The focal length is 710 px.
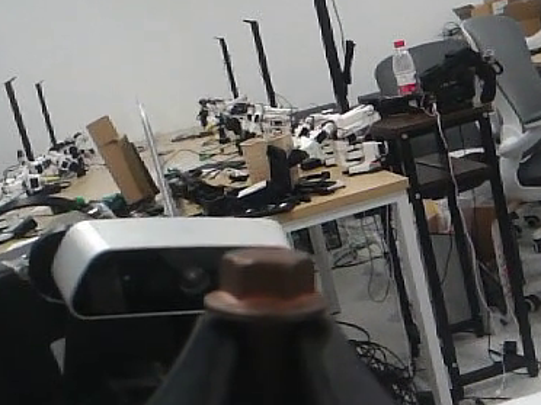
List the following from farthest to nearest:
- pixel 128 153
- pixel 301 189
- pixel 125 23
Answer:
pixel 125 23, pixel 128 153, pixel 301 189

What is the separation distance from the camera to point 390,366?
2.170 meters

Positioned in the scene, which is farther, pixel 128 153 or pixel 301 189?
pixel 128 153

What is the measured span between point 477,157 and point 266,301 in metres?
2.222

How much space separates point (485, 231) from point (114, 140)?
4.340ft

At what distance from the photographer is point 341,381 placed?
95mm

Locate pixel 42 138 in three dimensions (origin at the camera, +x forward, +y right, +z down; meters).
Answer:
(4.488, -1.437, -0.405)

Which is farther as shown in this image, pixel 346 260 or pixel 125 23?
pixel 125 23

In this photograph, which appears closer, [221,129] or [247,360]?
[247,360]

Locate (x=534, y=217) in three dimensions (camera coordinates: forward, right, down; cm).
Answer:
(324.9, 119.1, 6.4)

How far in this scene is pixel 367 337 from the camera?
8.759 feet

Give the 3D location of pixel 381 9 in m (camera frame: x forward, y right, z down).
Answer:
(4.437, 0.697, -1.213)

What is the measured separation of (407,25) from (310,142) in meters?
2.687

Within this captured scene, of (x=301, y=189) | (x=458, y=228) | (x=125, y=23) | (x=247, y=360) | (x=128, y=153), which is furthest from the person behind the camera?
(x=125, y=23)

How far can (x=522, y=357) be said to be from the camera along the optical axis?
88.77 inches

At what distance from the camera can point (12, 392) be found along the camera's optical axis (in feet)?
0.787

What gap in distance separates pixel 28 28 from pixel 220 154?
2006 millimetres

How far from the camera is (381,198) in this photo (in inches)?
70.75

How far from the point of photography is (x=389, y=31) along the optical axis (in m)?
4.458

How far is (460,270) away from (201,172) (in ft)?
3.123

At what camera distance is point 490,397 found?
2.161 meters

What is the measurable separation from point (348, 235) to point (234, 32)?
5.368 ft

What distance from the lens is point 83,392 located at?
224mm
